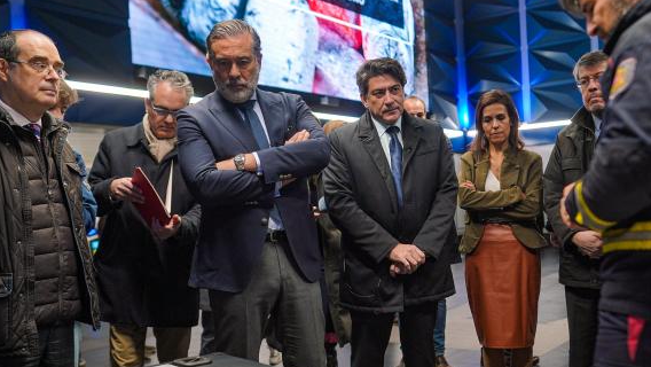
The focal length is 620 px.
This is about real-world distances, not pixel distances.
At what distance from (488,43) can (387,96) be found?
1049 cm

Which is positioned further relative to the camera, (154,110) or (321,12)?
(321,12)

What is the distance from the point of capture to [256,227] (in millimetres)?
2132

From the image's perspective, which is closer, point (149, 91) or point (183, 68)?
point (149, 91)

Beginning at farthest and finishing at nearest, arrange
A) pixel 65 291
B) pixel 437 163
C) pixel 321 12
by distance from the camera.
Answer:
pixel 321 12
pixel 437 163
pixel 65 291

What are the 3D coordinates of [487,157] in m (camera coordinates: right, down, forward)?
(0.79, -0.12, 2.98)

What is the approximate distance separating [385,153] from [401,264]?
0.48 meters

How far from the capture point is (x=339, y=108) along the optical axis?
908 cm

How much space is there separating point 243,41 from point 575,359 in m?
1.80

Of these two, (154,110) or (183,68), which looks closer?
(154,110)

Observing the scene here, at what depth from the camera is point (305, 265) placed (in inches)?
85.2

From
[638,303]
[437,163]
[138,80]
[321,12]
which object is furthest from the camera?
[321,12]

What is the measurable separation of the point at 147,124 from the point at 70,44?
12.2 feet

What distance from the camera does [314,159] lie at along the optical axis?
222 cm

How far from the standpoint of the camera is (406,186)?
2.50 meters

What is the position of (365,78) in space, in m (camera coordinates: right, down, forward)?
(0.17, -0.43, 2.57)

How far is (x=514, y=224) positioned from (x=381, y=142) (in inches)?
29.9

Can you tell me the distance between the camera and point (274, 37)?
8034 mm

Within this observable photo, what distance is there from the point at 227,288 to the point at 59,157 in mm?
725

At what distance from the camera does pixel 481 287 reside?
2.74 meters

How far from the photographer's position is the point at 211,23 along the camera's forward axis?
7.34 meters

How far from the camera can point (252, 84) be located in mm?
2270

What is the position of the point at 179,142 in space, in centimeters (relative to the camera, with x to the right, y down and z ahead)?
(-52, -14, 224)
